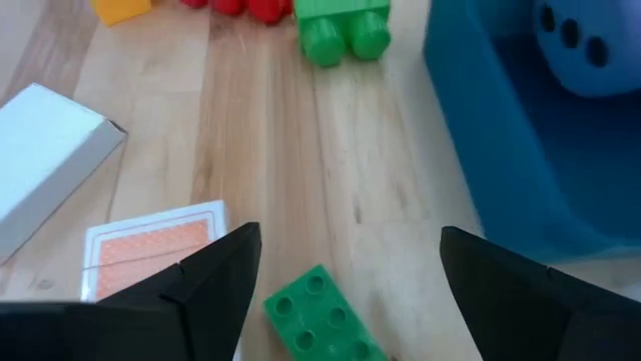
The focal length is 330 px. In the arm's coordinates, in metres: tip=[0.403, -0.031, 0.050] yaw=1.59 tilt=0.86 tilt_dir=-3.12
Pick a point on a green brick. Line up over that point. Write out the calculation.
Green brick: pixel (323, 320)
Spot straight below the gripper: (343, 280)
Offset right in the image ≈ -0.010 m
Offset up in the image ≈ -0.020 m
Image right, in the arm's axes = (cos(yaw), sin(yaw)) = (cos(1.59), sin(1.59)) = (-0.019, 1.000)
Image up, in the arm's axes = (-sin(yaw), cos(yaw)) = (-1.000, -0.019)
Move = offset right × image right + offset up × image up = -0.010 × (-0.019, 1.000) + (-0.020) × (-1.000, -0.019) = (0.020, -0.010) m
Goal = tip + move = (0.403, -0.031) + (0.020, -0.010) = (0.423, -0.041) m
Length of the move = √(0.020² + (-0.010)²) = 0.022 m
Already lined up (within 0.02 m)? 0.022 ≥ 0.02, so no
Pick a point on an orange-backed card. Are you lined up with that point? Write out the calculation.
Orange-backed card: pixel (151, 250)
Spot straight below the gripper: (343, 280)
Offset right in the image ≈ -0.091 m
Offset up in the image ≈ 0.010 m
Image right, in the arm's axes = (cos(yaw), sin(yaw)) = (cos(1.59), sin(1.59)) = (-0.019, 1.000)
Image up, in the arm's axes = (-sin(yaw), cos(yaw)) = (-1.000, -0.019)
Move = offset right × image right + offset up × image up = -0.091 × (-0.019, 1.000) + 0.010 × (-1.000, -0.019) = (-0.008, -0.091) m
Goal = tip + move = (0.403, -0.031) + (-0.008, -0.091) = (0.395, -0.122) m
Length of the move = √((-0.008)² + (-0.091)²) = 0.091 m
Lined up (within 0.02 m)? 0.091 ≥ 0.02, so no
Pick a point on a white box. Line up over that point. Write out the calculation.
White box: pixel (45, 171)
Spot straight below the gripper: (343, 280)
Offset right in the image ≈ -0.156 m
Offset up in the image ≈ 0.050 m
Image right, in the arm's axes = (cos(yaw), sin(yaw)) = (cos(1.59), sin(1.59)) = (-0.019, 1.000)
Image up, in the arm's axes = (-sin(yaw), cos(yaw)) = (-1.000, -0.019)
Move = offset right × image right + offset up × image up = -0.156 × (-0.019, 1.000) + 0.050 × (-1.000, -0.019) = (-0.047, -0.157) m
Goal = tip + move = (0.403, -0.031) + (-0.047, -0.157) = (0.356, -0.188) m
Length of the move = √((-0.047)² + (-0.157)²) = 0.164 m
Already lined up (within 0.02 m)? 0.164 ≥ 0.02, so no
